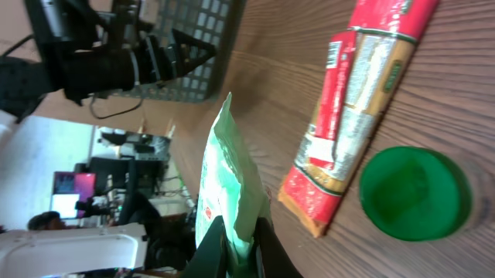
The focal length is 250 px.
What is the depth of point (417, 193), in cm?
17.0
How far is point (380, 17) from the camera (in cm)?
25.8
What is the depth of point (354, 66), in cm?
27.7
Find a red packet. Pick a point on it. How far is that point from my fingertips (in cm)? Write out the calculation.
Where the fingertips would meet: pixel (244, 229), depth ≈ 9.5 cm
Red packet: pixel (356, 100), depth ≈ 27.4 cm
Forward = object depth - fingertip depth = 27.4 - 9.5 = 17.9 cm
Right of the fingertips ≈ 12.1 cm
Down from the fingertips ≈ -7.6 cm
Total distance = √(forward² + right² + down²) = √(17.9² + 12.1² + (-7.6)²) = 22.9 cm
